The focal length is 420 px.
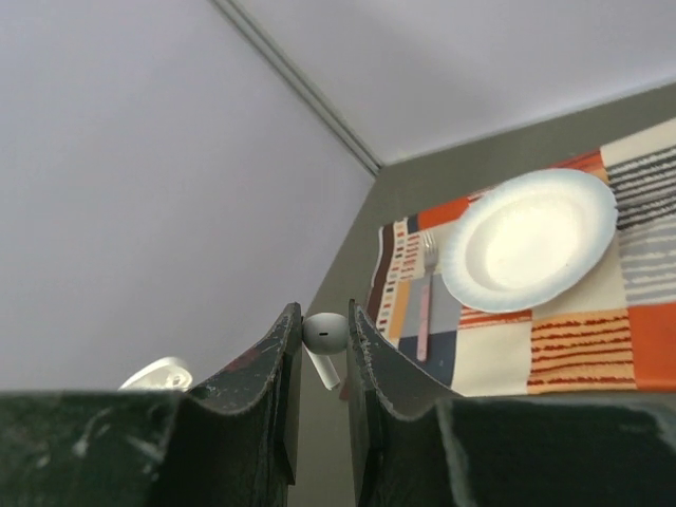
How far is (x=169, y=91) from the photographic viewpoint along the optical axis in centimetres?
69.6

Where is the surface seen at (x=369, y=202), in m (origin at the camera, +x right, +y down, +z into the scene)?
(0.067, -0.116, 0.879)

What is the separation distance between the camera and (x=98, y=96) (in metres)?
0.628

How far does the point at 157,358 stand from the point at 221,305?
13.4 cm

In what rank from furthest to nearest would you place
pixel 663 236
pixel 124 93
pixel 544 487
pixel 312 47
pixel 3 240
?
pixel 312 47 > pixel 124 93 > pixel 3 240 > pixel 663 236 > pixel 544 487

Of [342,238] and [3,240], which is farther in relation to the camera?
[342,238]

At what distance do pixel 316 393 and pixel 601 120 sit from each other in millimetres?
565

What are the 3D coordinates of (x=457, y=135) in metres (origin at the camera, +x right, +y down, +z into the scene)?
(0.230, -0.232, 0.790)

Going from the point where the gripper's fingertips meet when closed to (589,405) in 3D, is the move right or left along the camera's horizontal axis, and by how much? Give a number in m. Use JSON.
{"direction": "right", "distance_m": 0.025}

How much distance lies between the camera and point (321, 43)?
2.485ft

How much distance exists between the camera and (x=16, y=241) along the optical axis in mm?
556

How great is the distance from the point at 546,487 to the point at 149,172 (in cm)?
73.2

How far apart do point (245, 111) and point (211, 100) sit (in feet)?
0.219

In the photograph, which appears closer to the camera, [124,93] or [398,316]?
[398,316]

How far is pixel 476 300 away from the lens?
47.8 cm

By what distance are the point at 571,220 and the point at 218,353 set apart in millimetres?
583

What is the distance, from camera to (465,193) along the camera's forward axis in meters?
0.674

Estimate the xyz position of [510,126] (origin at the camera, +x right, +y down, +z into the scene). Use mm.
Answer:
(295, -223, 701)

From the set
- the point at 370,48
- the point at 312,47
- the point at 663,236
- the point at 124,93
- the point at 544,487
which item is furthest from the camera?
the point at 312,47

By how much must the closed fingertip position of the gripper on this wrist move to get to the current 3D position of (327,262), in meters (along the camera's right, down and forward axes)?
(-0.017, -0.008, 0.739)

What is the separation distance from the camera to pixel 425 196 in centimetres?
74.9

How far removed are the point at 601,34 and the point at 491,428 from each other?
2.236 feet

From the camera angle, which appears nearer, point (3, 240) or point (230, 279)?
point (3, 240)

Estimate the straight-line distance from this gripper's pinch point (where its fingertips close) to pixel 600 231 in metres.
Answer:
0.388

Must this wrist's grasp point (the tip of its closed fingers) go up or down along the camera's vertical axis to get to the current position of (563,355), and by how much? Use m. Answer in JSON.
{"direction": "down", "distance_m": 0.077}

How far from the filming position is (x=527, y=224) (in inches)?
20.48

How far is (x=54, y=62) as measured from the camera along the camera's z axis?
0.594 m
